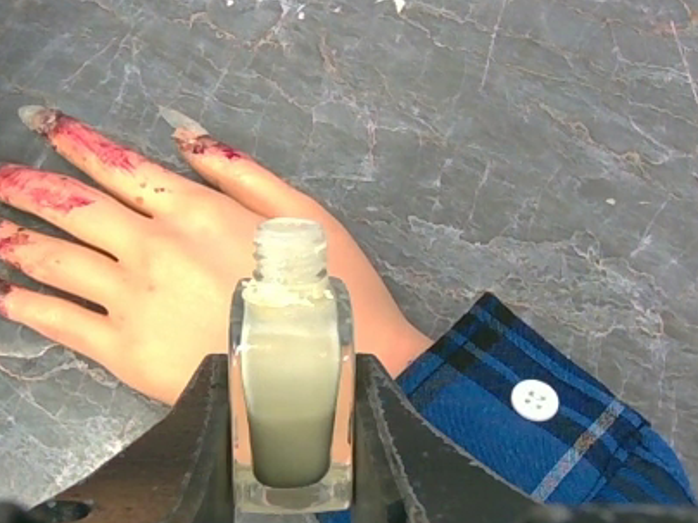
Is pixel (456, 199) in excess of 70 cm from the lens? no
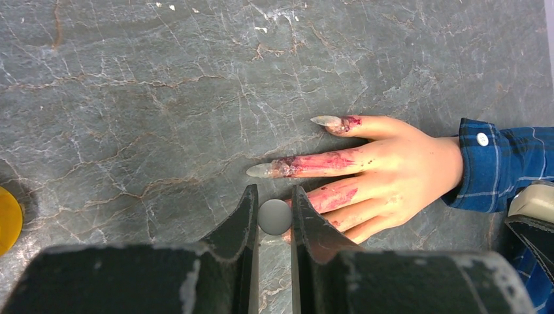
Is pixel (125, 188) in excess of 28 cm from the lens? no
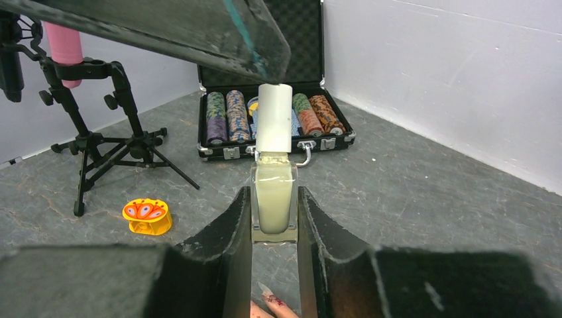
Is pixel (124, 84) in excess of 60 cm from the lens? no
